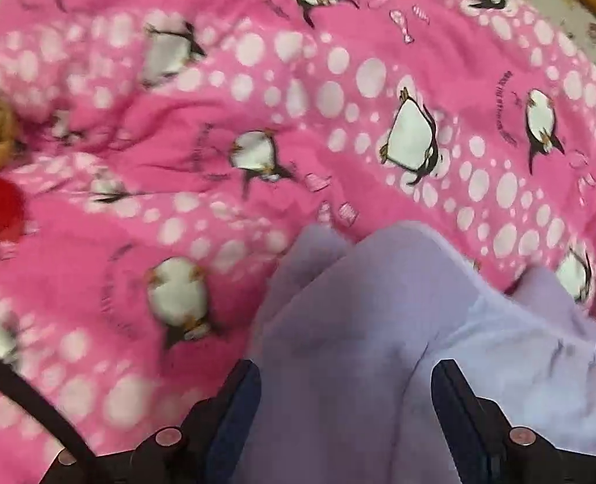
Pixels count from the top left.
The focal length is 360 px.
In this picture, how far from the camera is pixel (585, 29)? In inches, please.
around 7.4 inches
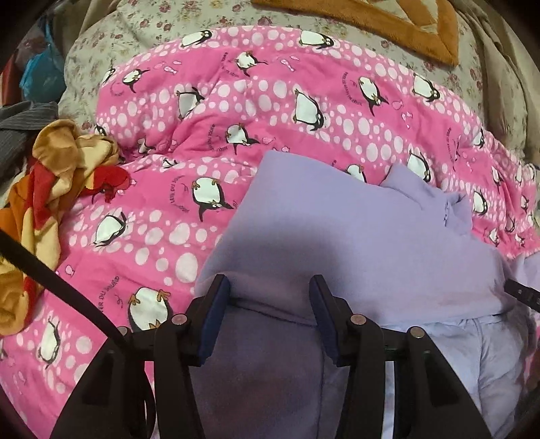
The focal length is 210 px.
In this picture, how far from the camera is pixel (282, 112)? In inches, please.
around 9.3 inches
